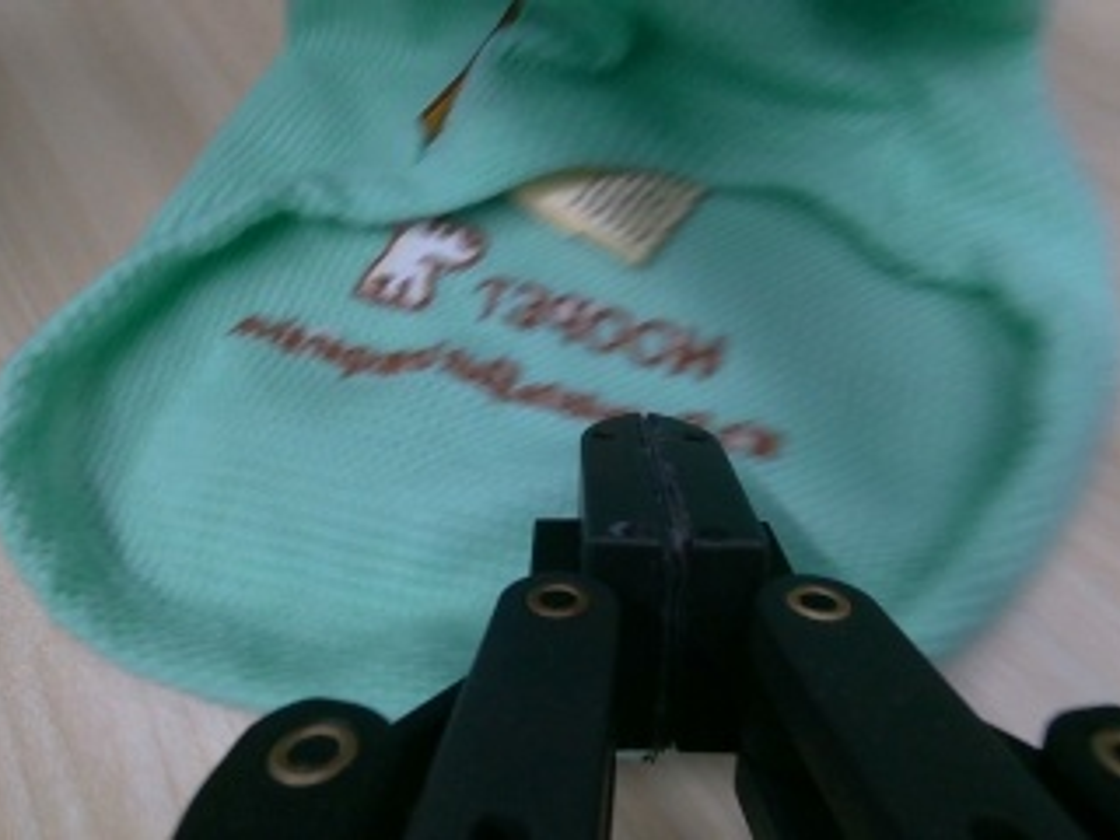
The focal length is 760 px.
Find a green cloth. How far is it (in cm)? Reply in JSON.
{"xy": [351, 509], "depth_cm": 10.4}
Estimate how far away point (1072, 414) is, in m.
0.119
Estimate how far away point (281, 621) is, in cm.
9.8
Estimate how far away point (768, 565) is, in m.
0.072
